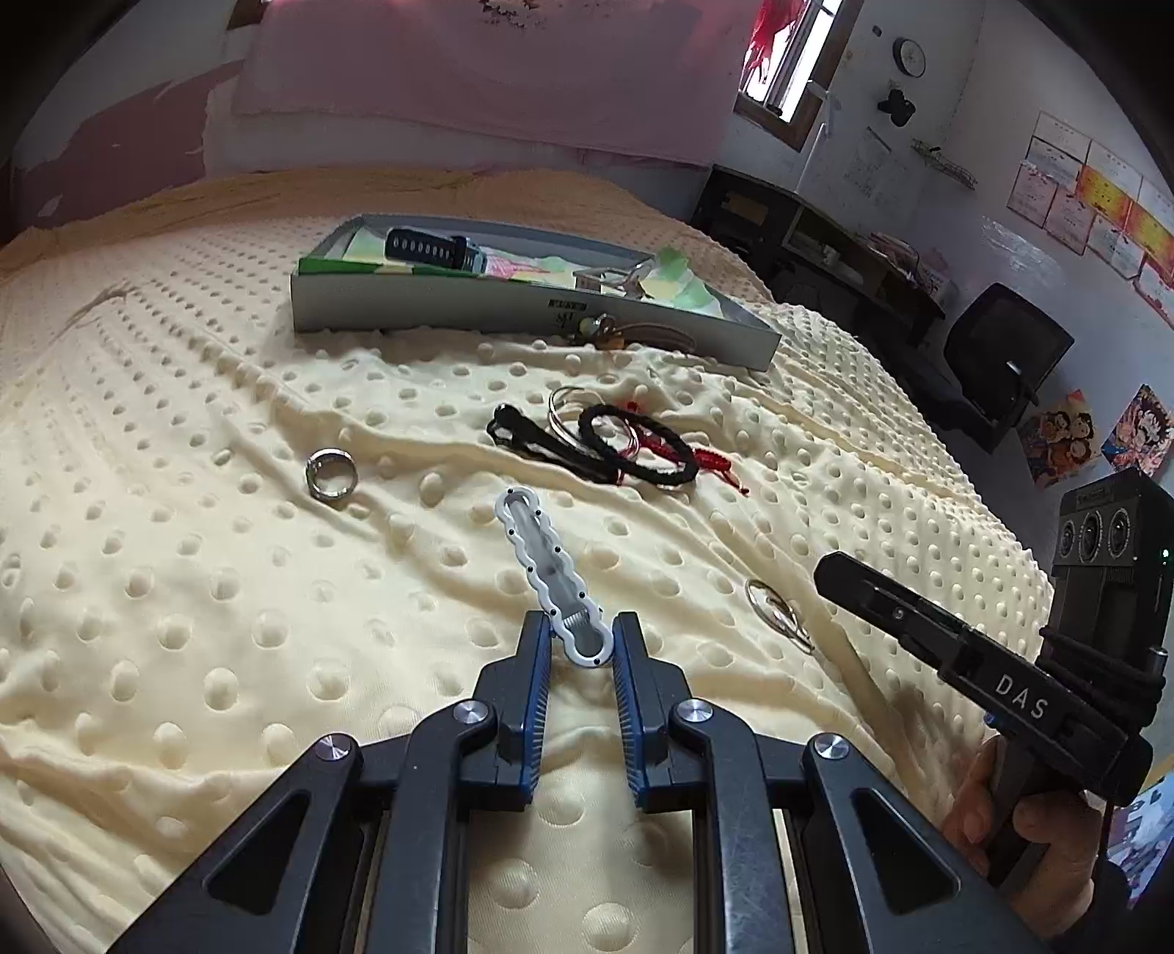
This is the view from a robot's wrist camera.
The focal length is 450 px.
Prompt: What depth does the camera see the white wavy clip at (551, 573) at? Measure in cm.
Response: 12.6

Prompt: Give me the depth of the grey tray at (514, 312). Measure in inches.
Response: 9.6

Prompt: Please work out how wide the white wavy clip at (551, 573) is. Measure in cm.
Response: 1.3

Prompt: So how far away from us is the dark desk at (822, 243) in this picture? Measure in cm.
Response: 101.1

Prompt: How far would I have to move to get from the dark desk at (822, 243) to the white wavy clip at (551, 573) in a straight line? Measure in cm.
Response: 139.3

